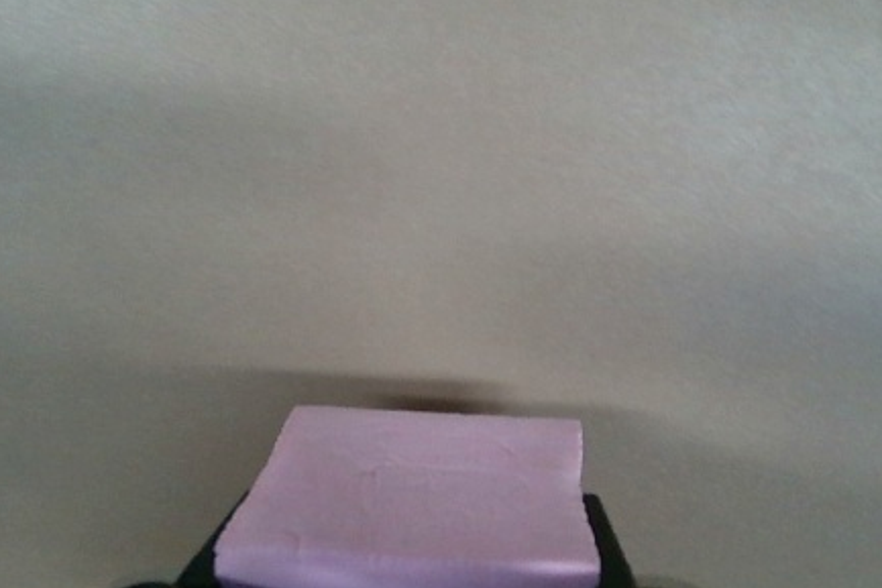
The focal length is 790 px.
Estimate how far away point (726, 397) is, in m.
0.21
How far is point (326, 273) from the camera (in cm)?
20.0
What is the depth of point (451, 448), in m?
0.16
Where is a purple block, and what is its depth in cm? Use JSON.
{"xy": [408, 564], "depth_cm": 12.1}
